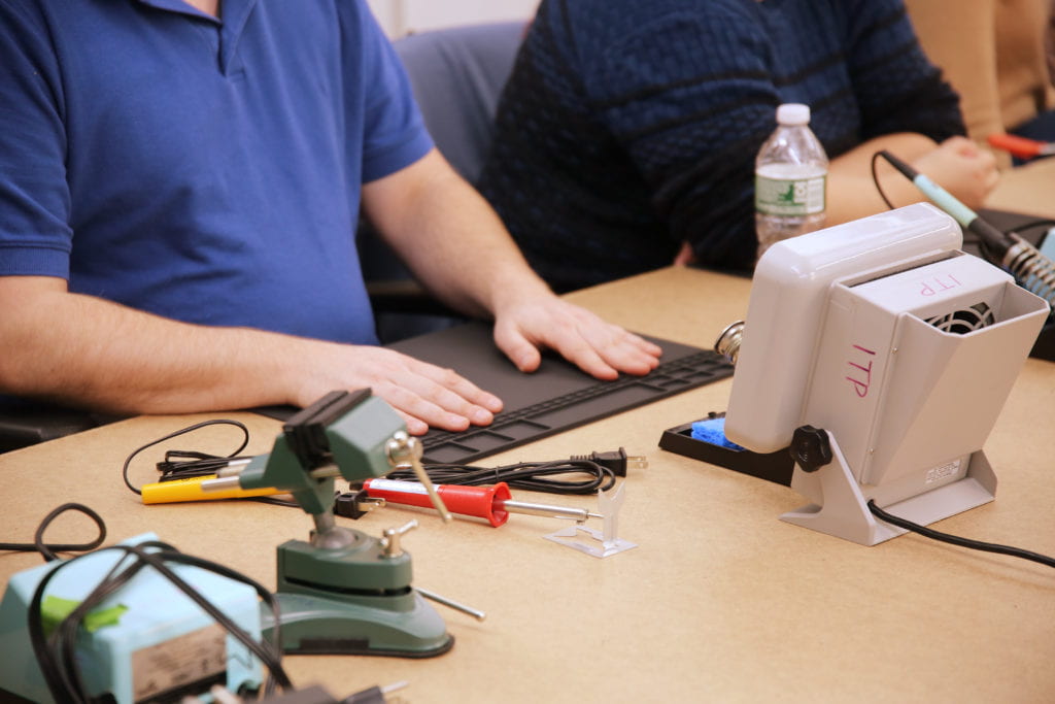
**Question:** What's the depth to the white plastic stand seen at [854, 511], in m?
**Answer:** 1.27 m

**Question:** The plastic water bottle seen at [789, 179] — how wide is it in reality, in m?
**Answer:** 0.07 m

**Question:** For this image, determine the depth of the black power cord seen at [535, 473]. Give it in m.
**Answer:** 1.36 m

